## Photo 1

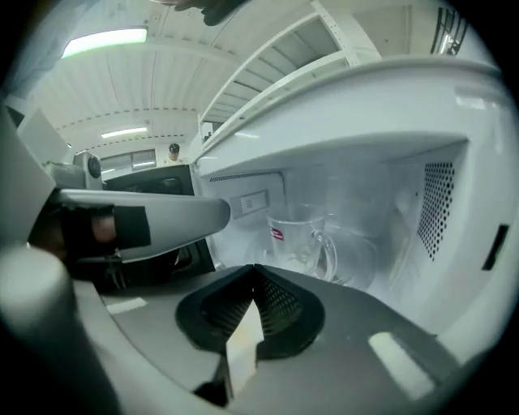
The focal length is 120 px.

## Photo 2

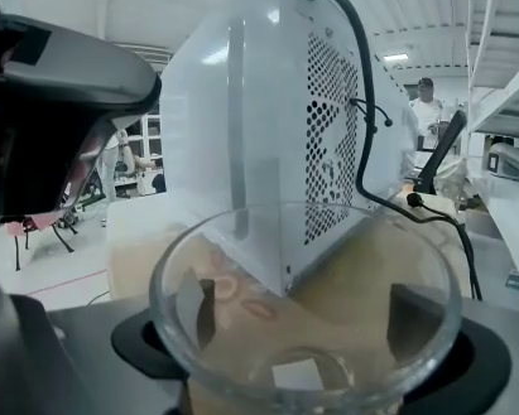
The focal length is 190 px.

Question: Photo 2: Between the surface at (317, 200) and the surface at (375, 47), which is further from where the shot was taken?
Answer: The surface at (375, 47).

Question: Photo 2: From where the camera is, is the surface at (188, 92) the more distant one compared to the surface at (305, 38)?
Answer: Yes.

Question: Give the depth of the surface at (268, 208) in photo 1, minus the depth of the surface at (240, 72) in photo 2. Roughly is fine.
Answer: 27 cm.

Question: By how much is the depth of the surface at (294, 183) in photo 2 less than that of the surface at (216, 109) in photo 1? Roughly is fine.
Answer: 120 cm.

